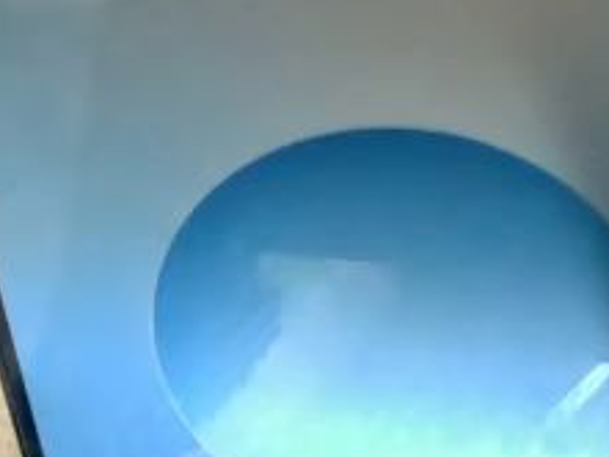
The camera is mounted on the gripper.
i need the depth for the point at (480, 328)
In centimetres, please. Roughly is fine.
8
i need the depth for the point at (194, 433)
In centimetres, please. Roughly is fine.
9
i need the depth for the point at (524, 312)
In centimetres, please. Roughly is fine.
8
i need the depth for the point at (400, 207)
In centimetres, please. Roughly is fine.
7
